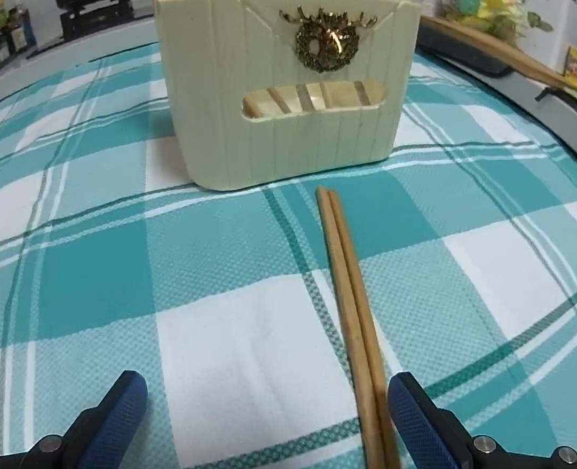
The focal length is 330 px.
Estimate the camera's range to the surface at (498, 91). Measure in metres. Tell me briefly.
=> Roughly 0.410 m from the viewpoint.
Has the surface at (161, 350) got more than 0.05 m of space between it and the camera? (yes/no)
=> Yes.
Which sits further from the lens, the surface at (39, 347) or the surface at (239, 226)? Answer in a sentence.
=> The more distant is the surface at (239, 226).
